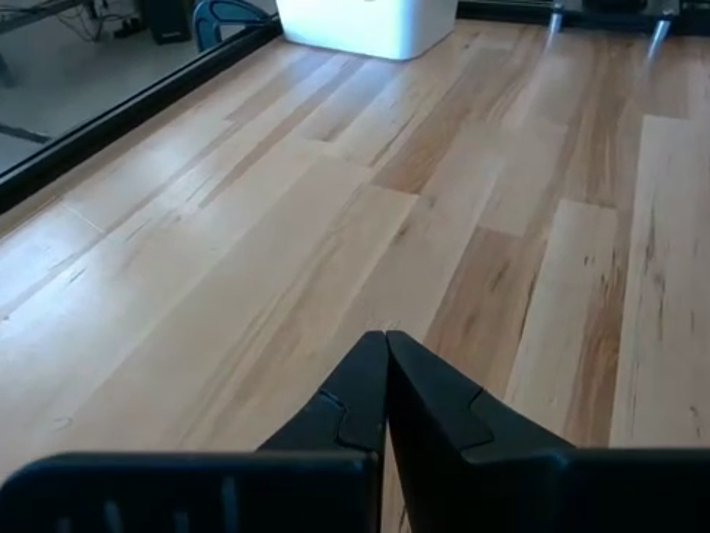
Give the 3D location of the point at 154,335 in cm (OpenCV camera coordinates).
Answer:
(-10.8, 3.7, 25.5)

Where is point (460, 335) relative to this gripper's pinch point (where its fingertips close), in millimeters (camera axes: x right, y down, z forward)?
(46, 15, 135)

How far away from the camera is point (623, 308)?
25.1cm

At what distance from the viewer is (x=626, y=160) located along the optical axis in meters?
0.352

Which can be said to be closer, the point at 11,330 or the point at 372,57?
the point at 11,330

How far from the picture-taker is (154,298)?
0.904 ft

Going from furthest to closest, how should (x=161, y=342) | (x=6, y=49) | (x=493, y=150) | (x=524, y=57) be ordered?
(x=6, y=49), (x=524, y=57), (x=493, y=150), (x=161, y=342)

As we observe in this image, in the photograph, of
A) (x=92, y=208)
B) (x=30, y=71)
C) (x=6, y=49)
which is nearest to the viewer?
(x=92, y=208)

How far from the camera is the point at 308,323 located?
0.255 metres

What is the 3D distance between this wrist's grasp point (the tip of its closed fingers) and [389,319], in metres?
0.146

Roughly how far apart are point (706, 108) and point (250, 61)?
0.446m

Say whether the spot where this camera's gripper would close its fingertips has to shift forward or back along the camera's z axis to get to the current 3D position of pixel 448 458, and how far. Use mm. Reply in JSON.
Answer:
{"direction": "back", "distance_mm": 47}

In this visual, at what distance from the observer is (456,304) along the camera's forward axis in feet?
0.852

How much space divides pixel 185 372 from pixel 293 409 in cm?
6.1

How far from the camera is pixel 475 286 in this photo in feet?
0.880

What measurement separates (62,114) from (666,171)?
2985 mm

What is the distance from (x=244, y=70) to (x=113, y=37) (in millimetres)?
3684

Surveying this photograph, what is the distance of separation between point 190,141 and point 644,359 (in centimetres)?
36.8

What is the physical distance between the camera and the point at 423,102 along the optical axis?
0.438 meters

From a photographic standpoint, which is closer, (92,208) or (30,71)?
(92,208)

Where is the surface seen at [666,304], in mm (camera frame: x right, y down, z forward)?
(163, 20, 252)

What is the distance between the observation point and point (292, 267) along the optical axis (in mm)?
289

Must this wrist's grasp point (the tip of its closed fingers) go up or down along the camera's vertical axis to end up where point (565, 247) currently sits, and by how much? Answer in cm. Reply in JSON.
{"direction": "up", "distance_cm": 3.1}

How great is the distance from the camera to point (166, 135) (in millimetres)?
422

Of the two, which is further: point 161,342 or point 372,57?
point 372,57

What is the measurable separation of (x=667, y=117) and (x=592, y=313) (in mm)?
243

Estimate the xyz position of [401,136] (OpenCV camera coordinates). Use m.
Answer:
(0.038, -0.106, 0.395)
